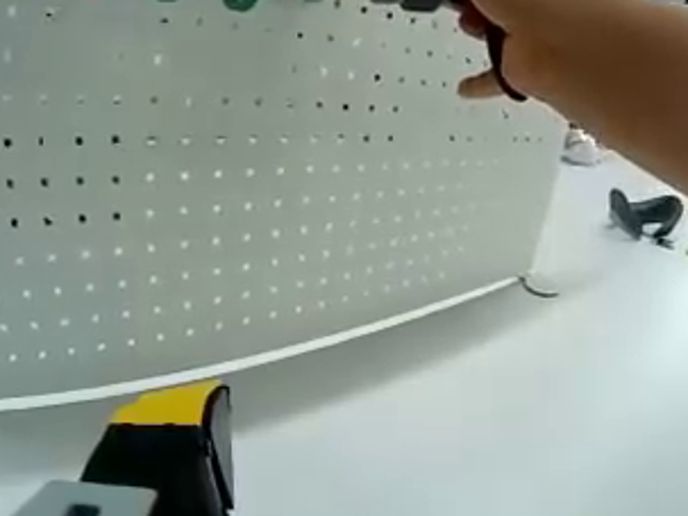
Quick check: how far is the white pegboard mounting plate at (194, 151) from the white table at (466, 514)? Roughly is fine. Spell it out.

twelve inches

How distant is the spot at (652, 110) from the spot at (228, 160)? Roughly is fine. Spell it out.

eleven inches

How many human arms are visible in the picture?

One arm.

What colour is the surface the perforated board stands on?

The surface is white.

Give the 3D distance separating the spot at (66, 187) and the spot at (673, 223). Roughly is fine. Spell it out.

forty inches

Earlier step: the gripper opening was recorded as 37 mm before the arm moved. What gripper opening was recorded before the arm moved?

The recorded gripper opening was 37 mm.

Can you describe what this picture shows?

A hand holds a dark tool near a perforated board standing on a white surface, with a black and yellow object at the bottom and a dark object off to the right.

